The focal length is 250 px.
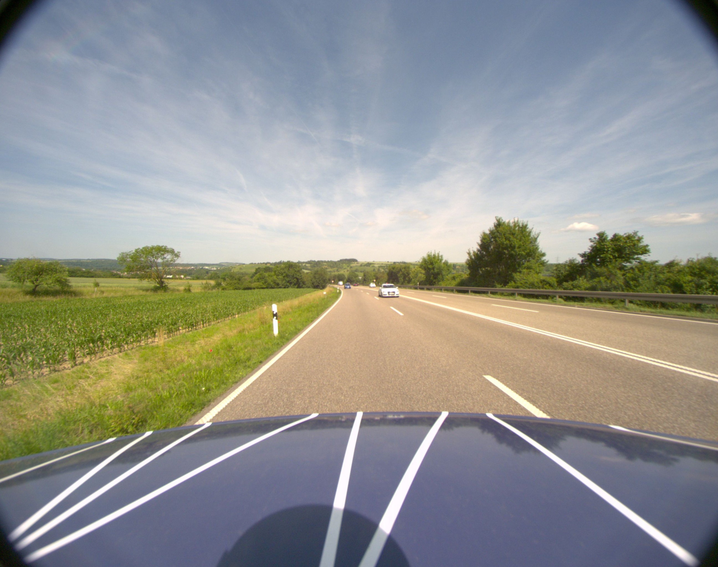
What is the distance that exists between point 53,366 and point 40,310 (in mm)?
21176

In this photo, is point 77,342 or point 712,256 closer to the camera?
point 77,342

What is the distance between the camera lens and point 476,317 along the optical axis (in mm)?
11324

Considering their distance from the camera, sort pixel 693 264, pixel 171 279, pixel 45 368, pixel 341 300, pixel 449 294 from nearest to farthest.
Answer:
pixel 45 368, pixel 693 264, pixel 341 300, pixel 449 294, pixel 171 279

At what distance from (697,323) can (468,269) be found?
24912 mm

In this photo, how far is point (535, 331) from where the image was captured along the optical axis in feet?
26.4

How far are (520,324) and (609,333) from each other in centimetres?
239

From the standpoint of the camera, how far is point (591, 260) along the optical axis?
56.6 ft

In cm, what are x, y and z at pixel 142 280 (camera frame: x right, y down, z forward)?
(-4904, -121, 5684)

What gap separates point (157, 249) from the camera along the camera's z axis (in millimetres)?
57674

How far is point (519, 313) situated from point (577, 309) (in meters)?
3.90

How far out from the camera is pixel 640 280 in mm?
13238

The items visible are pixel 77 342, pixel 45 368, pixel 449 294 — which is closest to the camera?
pixel 45 368

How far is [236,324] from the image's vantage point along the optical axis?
51.9 feet

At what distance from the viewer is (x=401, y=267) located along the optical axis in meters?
74.0

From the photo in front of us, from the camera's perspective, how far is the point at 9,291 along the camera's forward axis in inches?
1368

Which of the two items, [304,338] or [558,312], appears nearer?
[304,338]

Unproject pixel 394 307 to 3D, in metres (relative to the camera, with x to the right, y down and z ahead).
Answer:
(2.22, 1.39, 16.54)

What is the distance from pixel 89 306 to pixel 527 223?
43.2 meters

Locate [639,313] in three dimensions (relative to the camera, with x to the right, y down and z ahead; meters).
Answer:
(12.06, 1.17, 10.90)

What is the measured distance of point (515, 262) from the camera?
2456 centimetres

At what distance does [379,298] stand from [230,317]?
45.7ft

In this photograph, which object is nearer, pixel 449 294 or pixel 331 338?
pixel 331 338
